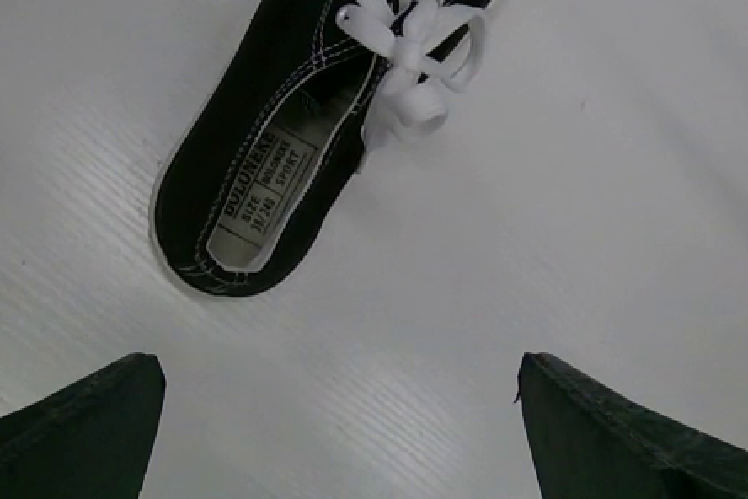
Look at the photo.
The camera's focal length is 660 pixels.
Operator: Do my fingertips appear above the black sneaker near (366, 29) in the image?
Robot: no
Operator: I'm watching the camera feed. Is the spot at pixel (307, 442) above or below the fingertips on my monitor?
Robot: below
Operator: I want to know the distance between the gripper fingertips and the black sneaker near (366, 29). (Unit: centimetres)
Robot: 12.0
